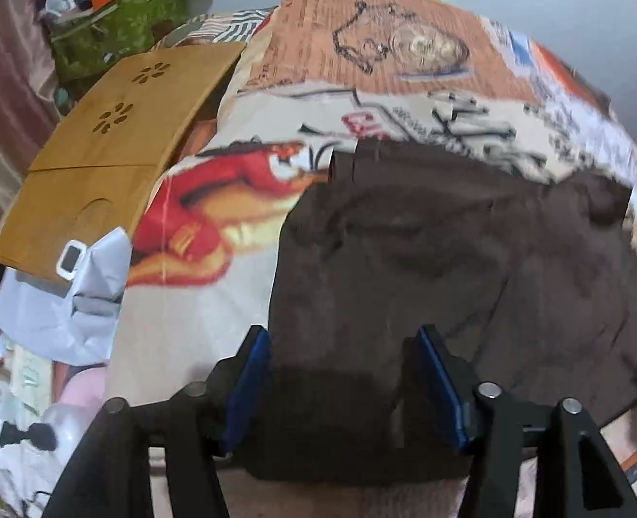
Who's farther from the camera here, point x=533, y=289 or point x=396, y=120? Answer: The farther one is point x=396, y=120.
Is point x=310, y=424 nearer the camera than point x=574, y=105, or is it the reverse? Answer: Closer: point x=310, y=424
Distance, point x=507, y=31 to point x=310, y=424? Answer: Somewhere around 759 millimetres.
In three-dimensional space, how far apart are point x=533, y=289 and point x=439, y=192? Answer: It comes to 74 millimetres.
